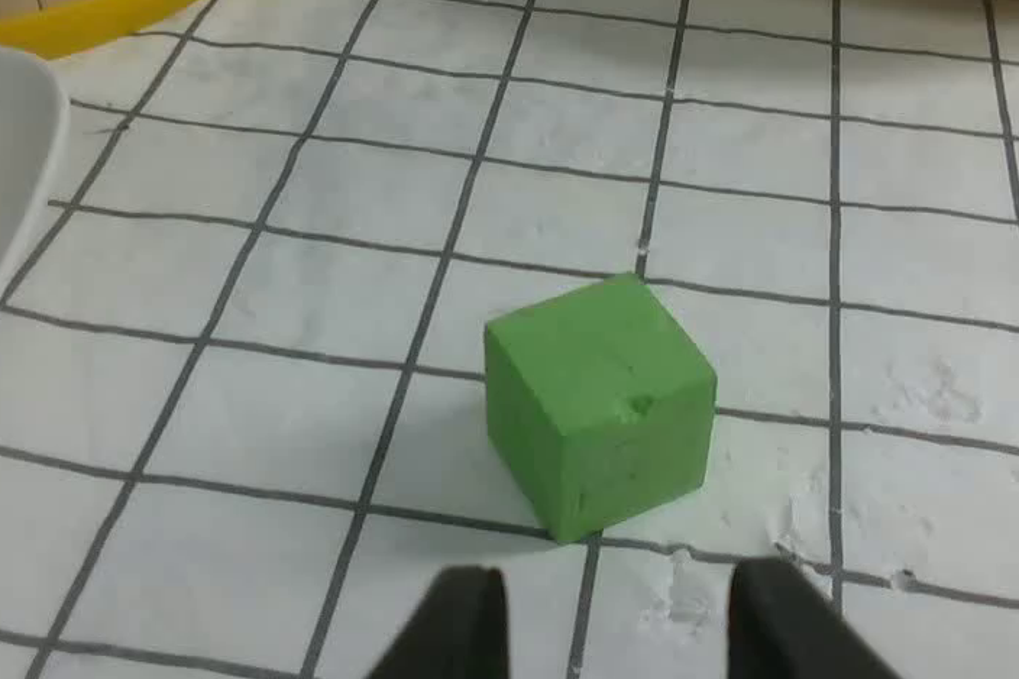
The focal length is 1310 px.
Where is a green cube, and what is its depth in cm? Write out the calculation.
Location: (595, 367)
Endpoints: (557, 297), (645, 509)
Size in the image = √((645 - 557)² + (509 - 297)²) = 230 px
True size ≈ 4.6 cm
Depth = focal length × true size / size in the image = 1310 × 4.6 / 230 = 26.2 cm
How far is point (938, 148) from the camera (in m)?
0.362
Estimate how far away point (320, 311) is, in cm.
30.8
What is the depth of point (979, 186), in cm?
35.0
